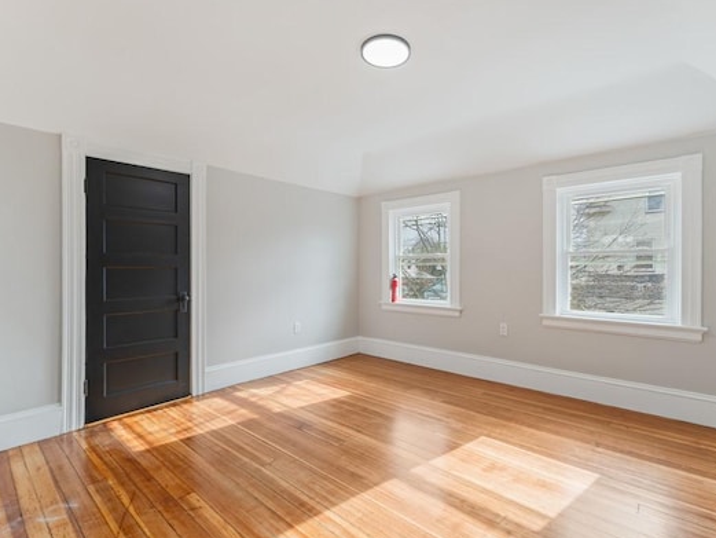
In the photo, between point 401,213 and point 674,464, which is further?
point 401,213

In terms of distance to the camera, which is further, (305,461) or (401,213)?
(401,213)

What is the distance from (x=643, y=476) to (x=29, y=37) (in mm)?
4183

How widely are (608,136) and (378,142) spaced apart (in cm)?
205

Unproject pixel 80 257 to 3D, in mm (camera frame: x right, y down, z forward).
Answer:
(-2024, -77, 2946)

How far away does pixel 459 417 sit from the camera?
114 inches

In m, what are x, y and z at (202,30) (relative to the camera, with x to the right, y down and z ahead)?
(-0.87, -1.34, 2.25)

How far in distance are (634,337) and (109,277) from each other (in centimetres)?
424

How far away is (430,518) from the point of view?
5.72ft

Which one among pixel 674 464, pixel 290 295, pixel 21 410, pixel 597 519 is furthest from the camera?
pixel 290 295

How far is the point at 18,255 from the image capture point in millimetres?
2723

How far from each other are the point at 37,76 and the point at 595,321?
14.4 ft

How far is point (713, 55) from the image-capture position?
78.3 inches

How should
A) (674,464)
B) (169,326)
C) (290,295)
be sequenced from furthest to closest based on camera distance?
1. (290,295)
2. (169,326)
3. (674,464)

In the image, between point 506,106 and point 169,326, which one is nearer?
point 506,106

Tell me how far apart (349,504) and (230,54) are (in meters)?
2.68

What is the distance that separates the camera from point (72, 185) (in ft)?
9.58

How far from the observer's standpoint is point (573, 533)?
159 centimetres

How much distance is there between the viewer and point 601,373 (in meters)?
3.12

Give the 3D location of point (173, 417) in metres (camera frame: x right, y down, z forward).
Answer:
(-1.44, 1.17, 3.07)

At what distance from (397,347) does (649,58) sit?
3600 millimetres

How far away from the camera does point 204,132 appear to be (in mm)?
3364

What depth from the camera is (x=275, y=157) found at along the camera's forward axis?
3949 millimetres
